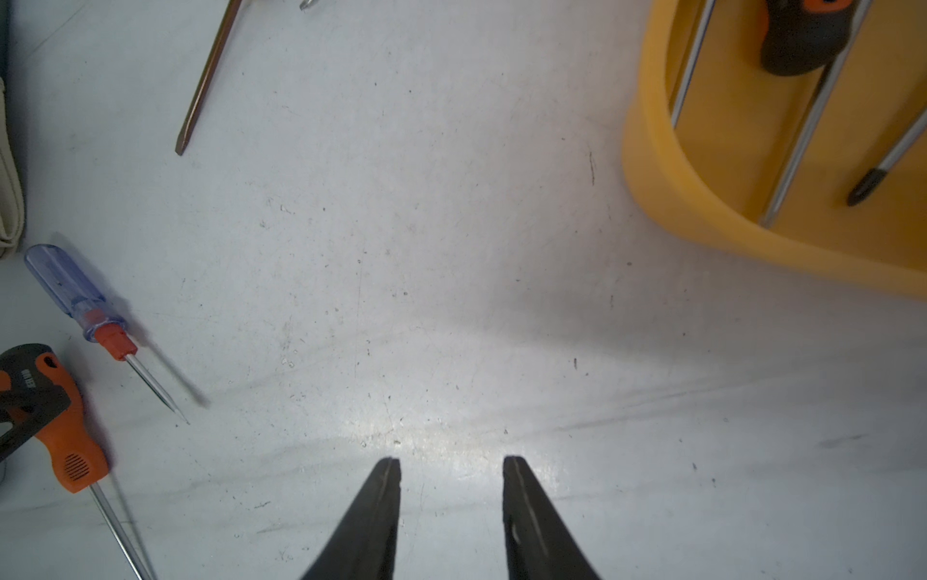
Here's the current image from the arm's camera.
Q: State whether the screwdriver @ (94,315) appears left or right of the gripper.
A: left
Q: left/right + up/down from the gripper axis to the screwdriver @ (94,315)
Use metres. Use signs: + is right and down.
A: [-0.236, 0.020]
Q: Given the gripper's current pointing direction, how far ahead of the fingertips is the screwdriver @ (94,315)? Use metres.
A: 0.119
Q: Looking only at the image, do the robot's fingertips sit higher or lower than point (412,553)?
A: higher
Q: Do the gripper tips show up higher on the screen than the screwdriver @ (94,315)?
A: no
